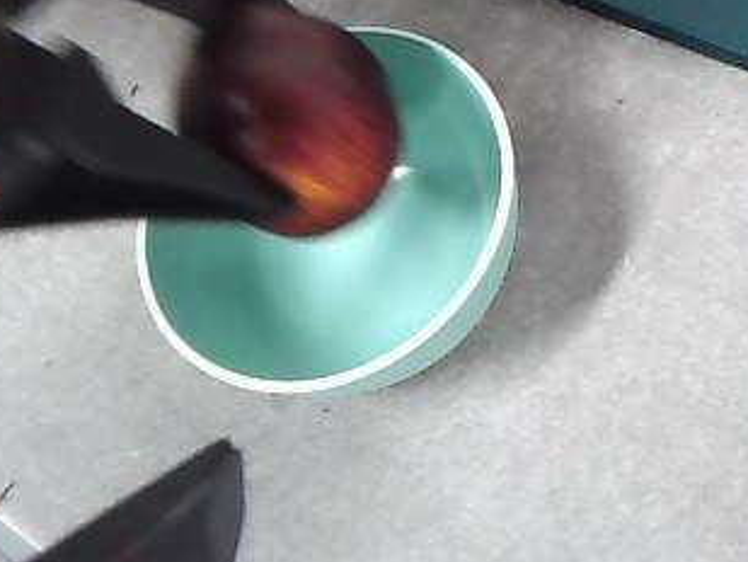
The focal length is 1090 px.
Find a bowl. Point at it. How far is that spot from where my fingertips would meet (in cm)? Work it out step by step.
Where the fingertips would meet: at (533, 472), depth ~ 12.3 cm
Bowl: at (352, 308), depth ~ 36.7 cm
Ahead = object depth - fingertip depth = 36.7 - 12.3 = 24.4 cm
Right of the fingertips ~ -5.9 cm
Down from the fingertips ~ 0.4 cm
Straight-line distance = sqrt(ahead**2 + right**2 + down**2) = sqrt(24.4**2 + (-5.9)**2 + 0.4**2) = 25.1 cm
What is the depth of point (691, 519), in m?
0.315
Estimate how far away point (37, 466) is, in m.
0.378
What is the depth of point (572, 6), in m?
0.401
